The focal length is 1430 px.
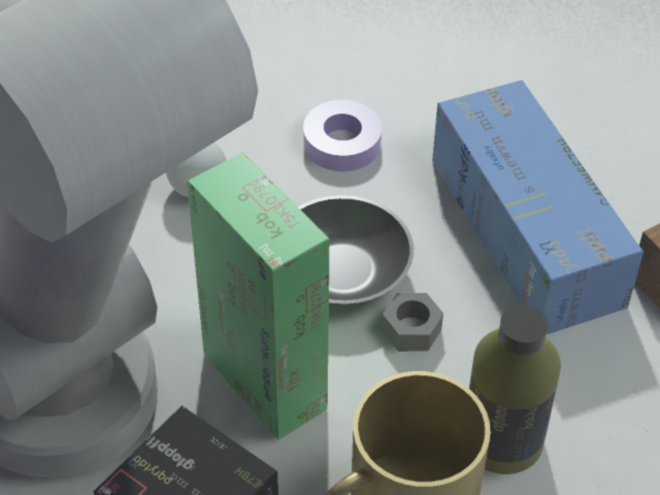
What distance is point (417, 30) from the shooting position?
50.14 inches

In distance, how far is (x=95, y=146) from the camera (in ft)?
2.049

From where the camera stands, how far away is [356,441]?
883 millimetres

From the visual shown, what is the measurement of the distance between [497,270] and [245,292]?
26.1cm

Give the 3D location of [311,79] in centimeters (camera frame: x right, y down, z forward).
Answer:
(-1.6, -14.4, 123.0)

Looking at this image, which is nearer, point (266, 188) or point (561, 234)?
point (266, 188)

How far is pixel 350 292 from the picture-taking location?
1.072 m

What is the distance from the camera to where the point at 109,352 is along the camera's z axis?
36.78 inches

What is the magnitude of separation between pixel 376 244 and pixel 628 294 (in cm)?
19.4

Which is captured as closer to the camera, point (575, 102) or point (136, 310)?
point (136, 310)

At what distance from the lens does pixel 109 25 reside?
2.078ft

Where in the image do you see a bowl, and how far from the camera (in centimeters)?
[361,246], 110.2 centimeters

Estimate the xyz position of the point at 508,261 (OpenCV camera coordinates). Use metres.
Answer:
(0.134, 0.010, 1.067)

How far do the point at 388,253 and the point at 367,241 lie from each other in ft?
0.070

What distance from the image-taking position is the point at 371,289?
1.072m

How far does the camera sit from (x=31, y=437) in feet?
3.117

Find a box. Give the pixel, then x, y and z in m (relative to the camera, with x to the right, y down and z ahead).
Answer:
(534, 206), at (0.150, -0.030, 1.046)

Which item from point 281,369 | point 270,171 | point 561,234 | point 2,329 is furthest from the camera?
point 270,171

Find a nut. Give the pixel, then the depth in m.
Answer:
[411, 309], 1.056 m

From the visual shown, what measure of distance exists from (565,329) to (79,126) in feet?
1.747
